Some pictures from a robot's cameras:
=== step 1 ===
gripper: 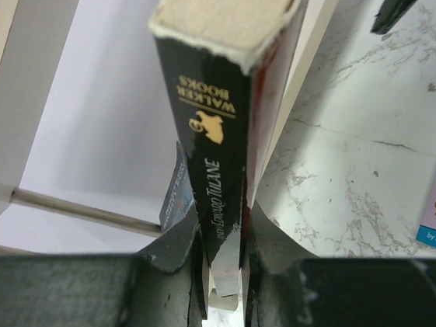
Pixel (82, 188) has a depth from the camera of 58.4cm.
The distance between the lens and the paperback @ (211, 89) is 4.6cm.
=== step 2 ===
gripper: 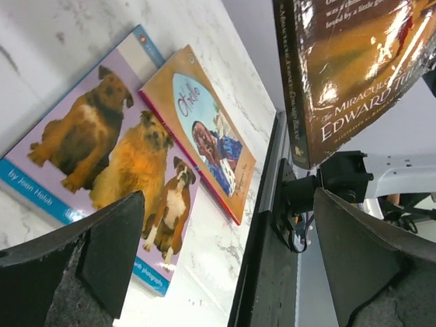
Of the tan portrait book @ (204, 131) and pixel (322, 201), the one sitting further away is the tan portrait book @ (204, 131).
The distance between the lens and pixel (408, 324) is 6.9cm.
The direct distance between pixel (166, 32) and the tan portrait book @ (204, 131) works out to 13.8cm.
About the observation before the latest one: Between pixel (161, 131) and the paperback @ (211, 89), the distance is 55.3cm.
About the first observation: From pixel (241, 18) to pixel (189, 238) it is 6.4cm.
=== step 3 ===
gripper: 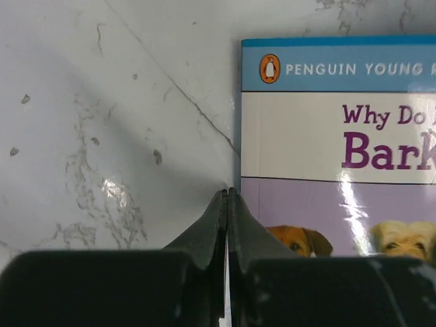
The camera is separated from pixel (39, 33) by 12.6cm.
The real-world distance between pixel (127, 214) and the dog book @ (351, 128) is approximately 11.1cm.
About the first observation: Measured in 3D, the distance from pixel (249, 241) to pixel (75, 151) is 54.8cm.
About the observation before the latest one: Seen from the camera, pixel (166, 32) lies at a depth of 38.4cm.
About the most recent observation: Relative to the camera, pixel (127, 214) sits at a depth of 14.6cm.
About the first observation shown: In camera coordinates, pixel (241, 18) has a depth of 4.0cm.
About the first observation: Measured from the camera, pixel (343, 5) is 41.2cm away.
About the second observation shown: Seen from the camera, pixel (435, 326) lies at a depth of 6.1cm.
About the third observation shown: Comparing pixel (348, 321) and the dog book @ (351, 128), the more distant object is the dog book @ (351, 128).
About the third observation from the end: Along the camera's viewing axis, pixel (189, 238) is 8.8cm out.
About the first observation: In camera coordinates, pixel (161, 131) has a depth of 58.6cm.
